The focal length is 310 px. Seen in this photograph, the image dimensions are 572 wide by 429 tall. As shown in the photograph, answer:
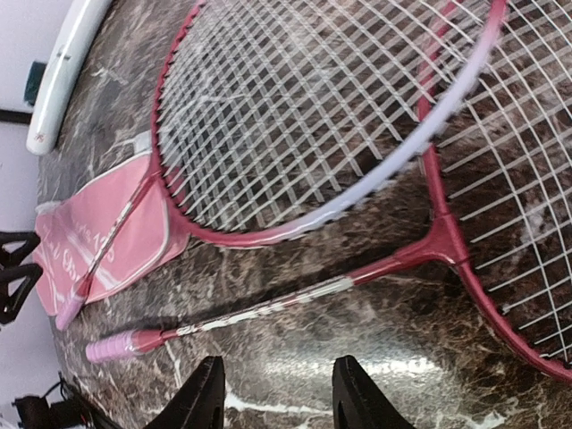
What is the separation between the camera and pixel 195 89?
0.213 m

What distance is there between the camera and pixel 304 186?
0.156m

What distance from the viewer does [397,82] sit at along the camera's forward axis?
12.5 centimetres

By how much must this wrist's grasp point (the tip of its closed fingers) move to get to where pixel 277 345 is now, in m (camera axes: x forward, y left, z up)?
(0.071, 0.001, -0.023)

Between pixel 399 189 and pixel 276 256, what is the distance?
0.075 m

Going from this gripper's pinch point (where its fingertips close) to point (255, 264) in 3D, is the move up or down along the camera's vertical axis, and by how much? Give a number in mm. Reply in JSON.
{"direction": "up", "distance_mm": 24}

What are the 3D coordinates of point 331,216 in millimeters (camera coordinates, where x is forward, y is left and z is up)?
(108, -19, -1)

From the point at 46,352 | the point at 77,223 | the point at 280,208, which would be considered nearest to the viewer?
the point at 280,208

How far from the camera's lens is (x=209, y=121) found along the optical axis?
20.1cm

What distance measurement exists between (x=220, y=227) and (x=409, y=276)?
0.119m

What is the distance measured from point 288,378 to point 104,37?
20.05 inches

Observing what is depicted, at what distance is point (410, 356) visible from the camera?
120mm

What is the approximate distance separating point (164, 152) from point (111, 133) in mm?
157

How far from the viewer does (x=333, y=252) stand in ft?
0.477

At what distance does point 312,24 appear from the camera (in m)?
0.152

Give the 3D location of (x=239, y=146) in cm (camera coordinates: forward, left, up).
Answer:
(18.4, 2.4, 4.2)

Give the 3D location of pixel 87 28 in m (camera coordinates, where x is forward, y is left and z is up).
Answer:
(0.362, 0.307, 0.300)

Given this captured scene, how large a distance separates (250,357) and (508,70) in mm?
206

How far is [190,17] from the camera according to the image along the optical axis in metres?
0.203

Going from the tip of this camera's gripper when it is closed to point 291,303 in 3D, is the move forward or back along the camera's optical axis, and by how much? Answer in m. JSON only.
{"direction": "forward", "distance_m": 0.047}

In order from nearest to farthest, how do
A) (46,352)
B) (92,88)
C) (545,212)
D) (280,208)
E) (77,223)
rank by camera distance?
(545,212)
(280,208)
(77,223)
(92,88)
(46,352)

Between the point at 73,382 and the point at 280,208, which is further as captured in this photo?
the point at 73,382

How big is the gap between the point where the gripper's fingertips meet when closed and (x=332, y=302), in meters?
0.059

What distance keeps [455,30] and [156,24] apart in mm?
286

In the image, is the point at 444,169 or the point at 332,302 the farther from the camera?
the point at 332,302

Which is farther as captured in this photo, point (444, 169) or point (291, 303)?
point (291, 303)

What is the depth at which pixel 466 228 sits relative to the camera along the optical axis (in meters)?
0.108
